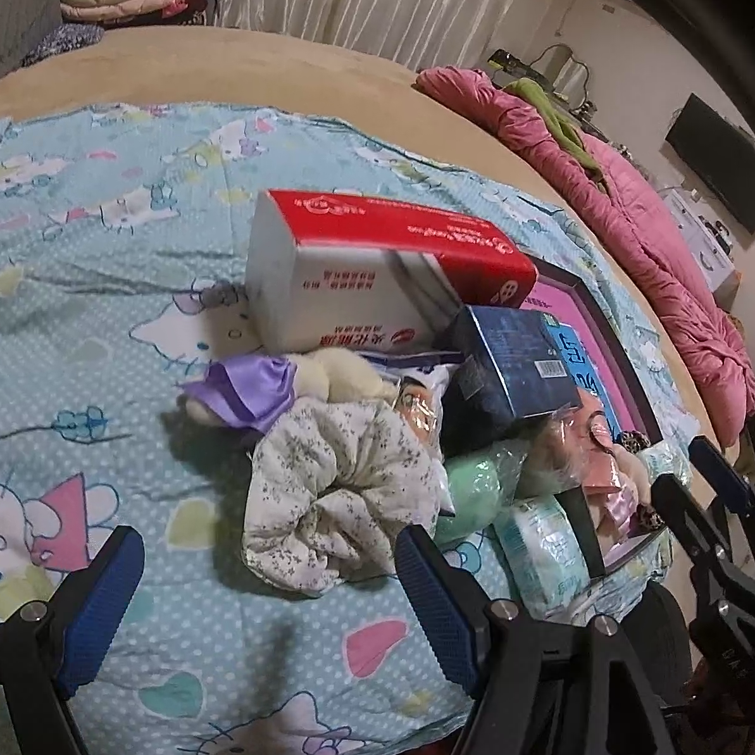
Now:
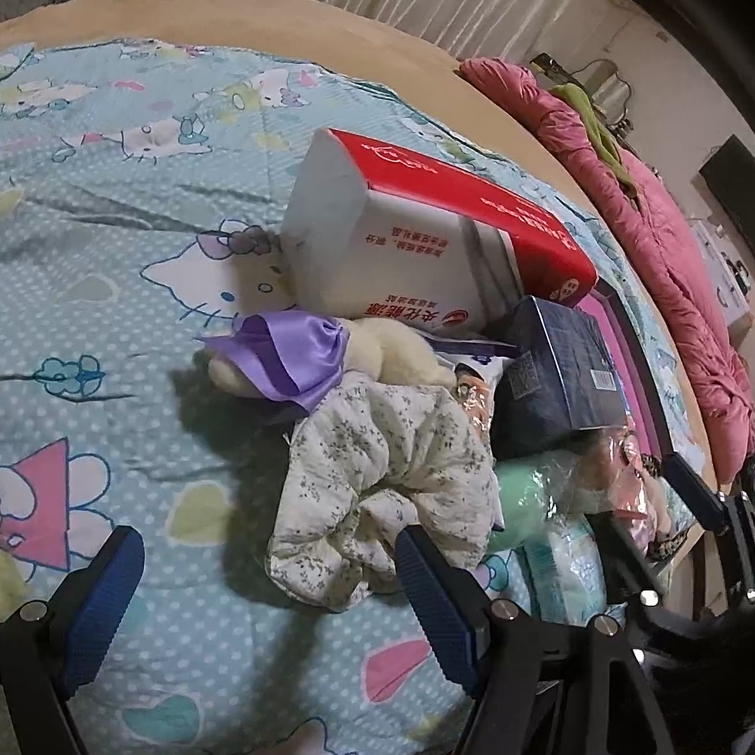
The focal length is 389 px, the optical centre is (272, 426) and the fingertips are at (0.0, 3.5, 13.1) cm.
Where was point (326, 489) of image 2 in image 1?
[285, 492]
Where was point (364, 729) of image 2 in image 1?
[353, 703]
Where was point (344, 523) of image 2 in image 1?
[305, 519]
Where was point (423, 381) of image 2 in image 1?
[365, 397]
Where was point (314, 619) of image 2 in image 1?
[293, 604]
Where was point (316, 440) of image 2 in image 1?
[273, 454]
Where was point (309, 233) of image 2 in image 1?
[263, 283]
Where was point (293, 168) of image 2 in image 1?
[255, 220]
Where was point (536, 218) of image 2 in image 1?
[469, 231]
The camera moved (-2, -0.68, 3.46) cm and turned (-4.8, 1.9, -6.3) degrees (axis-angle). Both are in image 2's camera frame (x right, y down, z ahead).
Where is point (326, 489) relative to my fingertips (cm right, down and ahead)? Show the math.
Same point in image 1: (285, 492)
Lens distortion: small
With the camera's turn undone = (285, 492) rotated by (4.8, -1.9, 6.3) degrees = (267, 459)
Parallax in x = 267 - 326 = -59 px
Pixels from centre = 267 - 272 = -5 px
Depth = (focal length * move right - pixels from centre * move ahead) / parallax = (389 * (-2) - (-5) * 3.46) / (-59) = (-778 - (-17.3)) / (-59) = -760.7 / (-59) = 12.9 cm
Right of the camera = (x - centre x) * depth / focal length = (326 - 272) * 12.9 / 389 = 1.8 cm
Down from the camera = (y - centre y) * depth / focal length = (489 - 426) * 12.9 / 389 = 2.1 cm
From the fingertips = (right, down, depth) - fingertips = (1.8, 2.1, 12.9) - (0.0, 3.5, 13.1) = (1.8, -1.4, -0.2) cm
Between the fingers? maybe
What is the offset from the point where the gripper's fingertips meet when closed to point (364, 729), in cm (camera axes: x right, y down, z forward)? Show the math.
Same point in image 1: (353, 703)
Lens distortion: too large to triangulate
Depth by eye ≈ 12.6 cm
Right of the camera ≈ 4.0 cm
Down from the camera ≈ 12.9 cm
From the fingertips = (right, down, depth) - fingertips = (4.0, 12.9, 12.6) - (0.0, 3.5, 13.1) = (4.0, 9.4, -0.5) cm
Between the fingers? no
